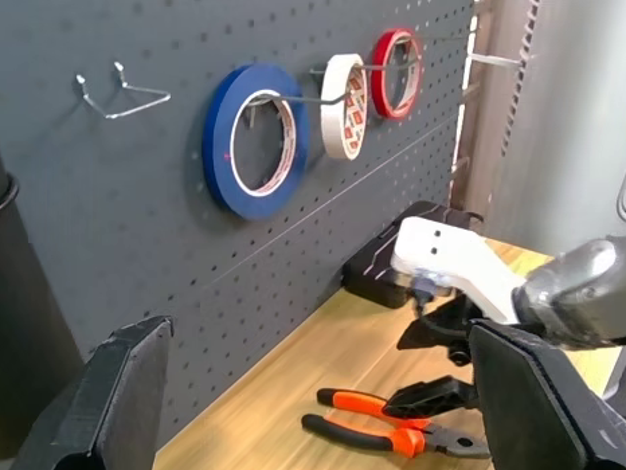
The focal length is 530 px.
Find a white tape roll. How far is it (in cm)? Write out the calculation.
Pixel: (344, 120)
Edge pixels: (344, 55), (344, 157)
Apparent span = 157 - 55 = 102 px
Real span ≈ 8.4 cm
Depth = focal length * real span / apparent span = 530 * 8.4 / 102 = 43.6 cm
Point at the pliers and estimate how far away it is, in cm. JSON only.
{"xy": [410, 411], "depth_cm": 42.7}
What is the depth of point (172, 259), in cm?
39.6
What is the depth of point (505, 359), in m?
0.104
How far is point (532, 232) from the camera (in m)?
1.031
